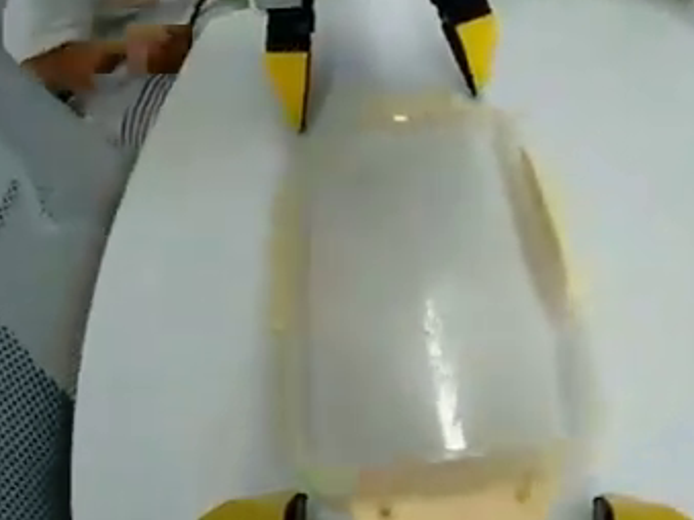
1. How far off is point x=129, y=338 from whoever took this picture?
approx. 18.2 cm
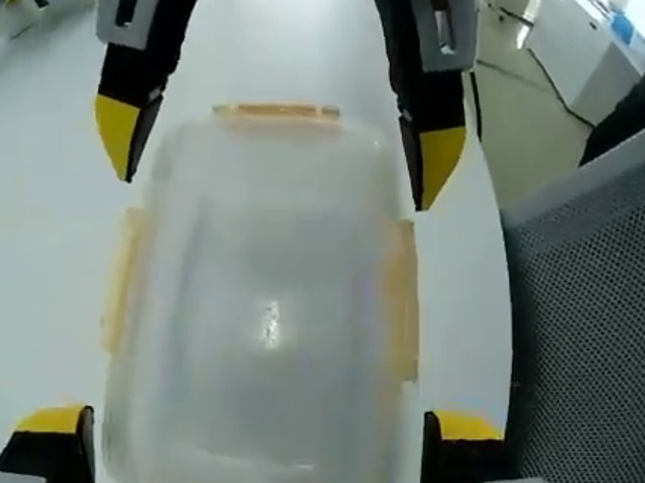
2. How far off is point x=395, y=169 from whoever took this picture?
approx. 23.0 cm
